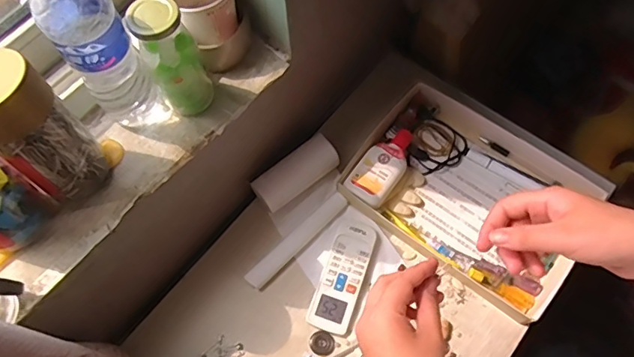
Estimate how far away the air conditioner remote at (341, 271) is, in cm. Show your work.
Opposite edges: (360, 222), (323, 330)
True span ≈ 15.4 cm
Span in pixels = √((360 - 323)² + (330 - 222)²) = 114 px
Focal length ≈ 500 px
Depth = focal length · true span / span in pixels = 500 · 15.4 / 114 = 67.5 cm
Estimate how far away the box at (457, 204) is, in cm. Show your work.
Opposite edges: (372, 130), (571, 270)
True span ≈ 34.3 cm
Span in pixels = √((571 - 372)² + (270 - 130)²) = 243 px
Depth = focal length · true span / span in pixels = 500 · 34.3 / 243 = 70.6 cm
